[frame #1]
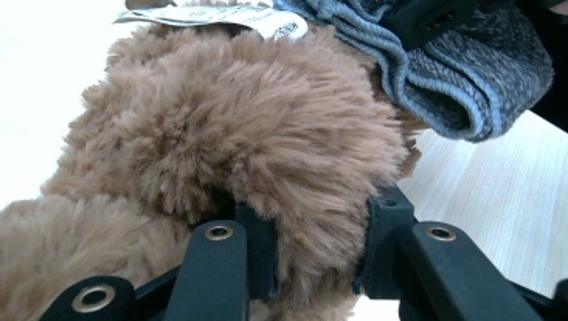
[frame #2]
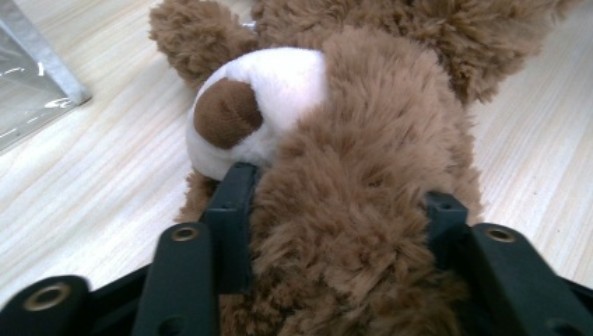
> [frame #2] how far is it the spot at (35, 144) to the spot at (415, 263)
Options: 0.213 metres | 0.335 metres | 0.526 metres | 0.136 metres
0.213 metres
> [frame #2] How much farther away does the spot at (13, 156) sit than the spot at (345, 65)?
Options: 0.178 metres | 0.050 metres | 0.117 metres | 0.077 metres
0.077 metres
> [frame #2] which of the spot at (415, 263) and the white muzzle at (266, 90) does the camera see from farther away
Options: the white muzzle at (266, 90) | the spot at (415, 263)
the white muzzle at (266, 90)
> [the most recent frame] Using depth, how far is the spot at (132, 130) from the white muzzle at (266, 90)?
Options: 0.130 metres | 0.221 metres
0.130 metres
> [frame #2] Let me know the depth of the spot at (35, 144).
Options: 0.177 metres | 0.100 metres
0.177 metres
